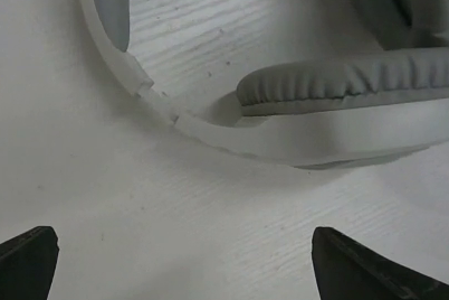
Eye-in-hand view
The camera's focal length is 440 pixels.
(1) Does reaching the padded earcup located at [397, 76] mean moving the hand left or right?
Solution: right
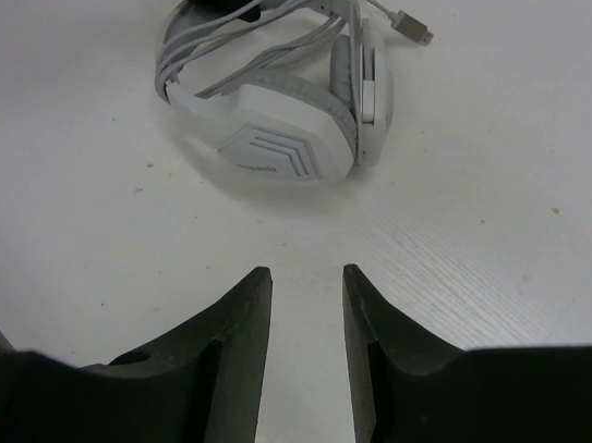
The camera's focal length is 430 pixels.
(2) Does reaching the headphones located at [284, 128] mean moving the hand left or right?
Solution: left
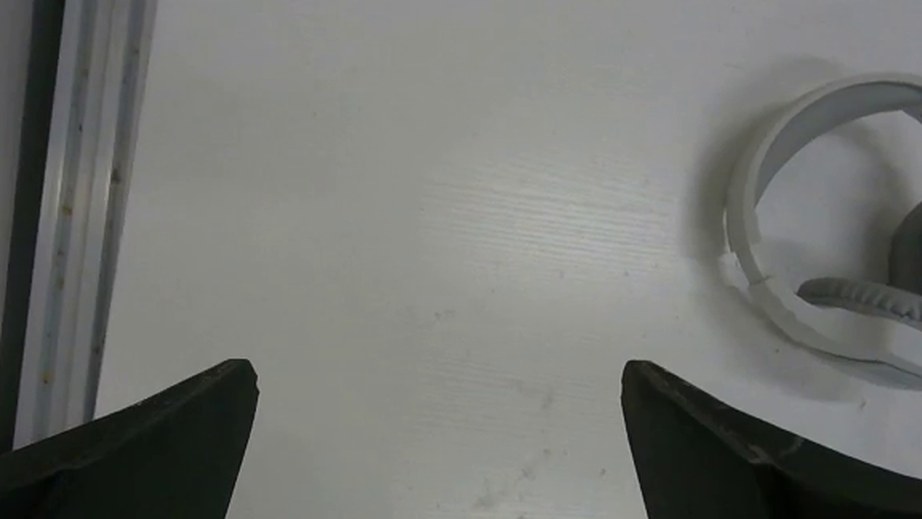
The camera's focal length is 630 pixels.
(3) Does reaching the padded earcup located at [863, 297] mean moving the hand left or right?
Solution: right
